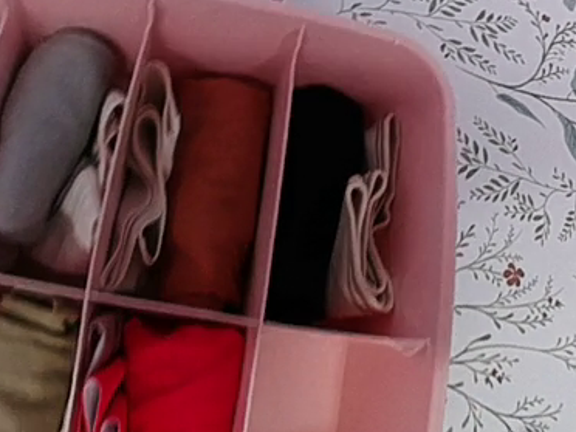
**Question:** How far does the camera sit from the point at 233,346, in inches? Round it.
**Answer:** 7in

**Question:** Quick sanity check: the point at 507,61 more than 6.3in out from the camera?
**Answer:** yes

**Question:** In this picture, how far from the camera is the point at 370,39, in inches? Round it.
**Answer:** 8in

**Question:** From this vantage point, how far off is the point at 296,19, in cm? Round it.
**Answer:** 20cm

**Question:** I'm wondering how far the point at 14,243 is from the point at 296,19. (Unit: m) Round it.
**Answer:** 0.14m

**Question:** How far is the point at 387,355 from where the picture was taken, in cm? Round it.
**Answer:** 21cm

